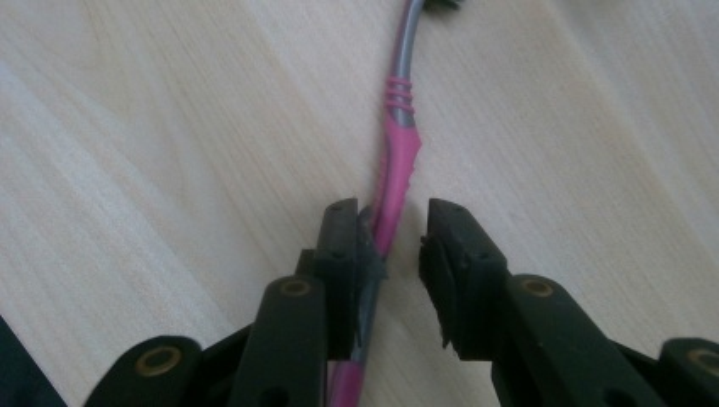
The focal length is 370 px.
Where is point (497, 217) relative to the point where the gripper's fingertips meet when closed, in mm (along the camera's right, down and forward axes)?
(37, -2, 8)

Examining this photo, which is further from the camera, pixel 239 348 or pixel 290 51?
pixel 290 51

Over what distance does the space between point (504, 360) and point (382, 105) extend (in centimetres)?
7.9

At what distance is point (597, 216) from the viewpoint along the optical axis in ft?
0.40

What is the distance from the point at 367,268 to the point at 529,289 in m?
0.04

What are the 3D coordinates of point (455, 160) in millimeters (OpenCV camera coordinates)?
(31, -14, 119)

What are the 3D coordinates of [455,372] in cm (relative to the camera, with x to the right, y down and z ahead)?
(3.2, 5.6, 12.1)

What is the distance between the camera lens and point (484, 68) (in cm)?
11.8

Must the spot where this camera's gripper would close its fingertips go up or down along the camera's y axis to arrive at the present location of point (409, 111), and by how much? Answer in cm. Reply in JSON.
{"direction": "up", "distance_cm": 3.5}

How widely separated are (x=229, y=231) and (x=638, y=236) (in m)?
0.14

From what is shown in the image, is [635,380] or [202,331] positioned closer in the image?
[635,380]

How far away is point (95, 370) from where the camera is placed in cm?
11.2

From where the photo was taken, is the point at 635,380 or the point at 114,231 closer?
the point at 635,380

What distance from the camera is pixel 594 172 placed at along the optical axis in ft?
0.40

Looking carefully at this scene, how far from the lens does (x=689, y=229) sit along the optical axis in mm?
126

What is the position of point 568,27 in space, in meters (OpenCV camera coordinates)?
(0.069, -0.058, 0.120)

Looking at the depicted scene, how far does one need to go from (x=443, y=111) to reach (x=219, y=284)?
89mm

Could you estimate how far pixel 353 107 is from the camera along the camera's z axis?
0.380 feet

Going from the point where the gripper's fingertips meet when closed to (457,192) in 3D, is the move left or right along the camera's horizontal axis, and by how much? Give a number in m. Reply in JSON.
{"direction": "right", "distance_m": 0.023}

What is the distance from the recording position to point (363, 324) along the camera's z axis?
0.308 feet

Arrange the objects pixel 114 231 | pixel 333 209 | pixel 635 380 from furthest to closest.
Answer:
pixel 114 231, pixel 333 209, pixel 635 380

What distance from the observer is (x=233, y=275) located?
0.376ft

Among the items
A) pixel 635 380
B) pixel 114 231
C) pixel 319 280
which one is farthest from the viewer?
pixel 114 231

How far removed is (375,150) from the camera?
0.12 meters

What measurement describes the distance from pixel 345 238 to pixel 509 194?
0.07m

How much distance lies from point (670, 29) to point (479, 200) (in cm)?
8.7

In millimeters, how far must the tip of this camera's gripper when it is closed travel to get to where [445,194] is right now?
22
